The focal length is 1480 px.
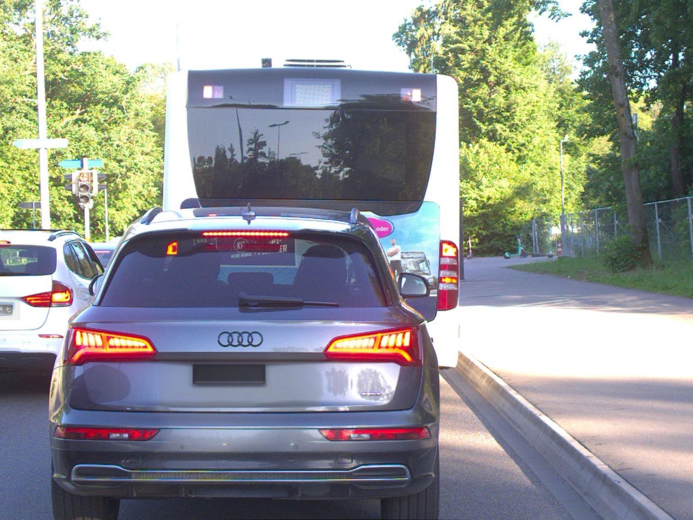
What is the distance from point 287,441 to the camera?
6522mm

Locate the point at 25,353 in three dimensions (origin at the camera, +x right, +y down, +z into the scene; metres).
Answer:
(-2.81, 0.82, 13.00)

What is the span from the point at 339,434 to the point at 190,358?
29.0 inches

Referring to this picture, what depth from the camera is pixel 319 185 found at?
1231 centimetres

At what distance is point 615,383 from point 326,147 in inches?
130

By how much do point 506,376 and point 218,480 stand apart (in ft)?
26.0

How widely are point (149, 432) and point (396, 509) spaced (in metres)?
1.24

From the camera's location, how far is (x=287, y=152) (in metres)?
12.3

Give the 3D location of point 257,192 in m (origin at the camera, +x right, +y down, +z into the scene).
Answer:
(-0.74, -0.56, 12.36)

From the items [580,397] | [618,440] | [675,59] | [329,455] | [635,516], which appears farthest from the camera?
[675,59]

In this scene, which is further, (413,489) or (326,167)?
(326,167)

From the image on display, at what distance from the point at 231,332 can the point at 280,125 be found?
5.97 meters

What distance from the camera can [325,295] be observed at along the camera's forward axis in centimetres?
710

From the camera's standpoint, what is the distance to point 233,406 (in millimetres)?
6541

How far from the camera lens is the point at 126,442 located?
6.54 m

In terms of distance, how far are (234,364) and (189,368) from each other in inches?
7.8

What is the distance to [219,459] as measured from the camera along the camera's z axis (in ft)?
21.2

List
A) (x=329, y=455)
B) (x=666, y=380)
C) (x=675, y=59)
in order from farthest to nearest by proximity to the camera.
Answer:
(x=675, y=59) > (x=666, y=380) > (x=329, y=455)

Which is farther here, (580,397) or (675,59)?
(675,59)

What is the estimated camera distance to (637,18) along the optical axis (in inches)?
1895

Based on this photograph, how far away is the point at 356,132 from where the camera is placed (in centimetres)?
1233

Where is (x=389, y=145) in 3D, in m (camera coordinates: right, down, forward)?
(0.36, -0.94, 12.31)

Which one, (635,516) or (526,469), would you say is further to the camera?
(526,469)
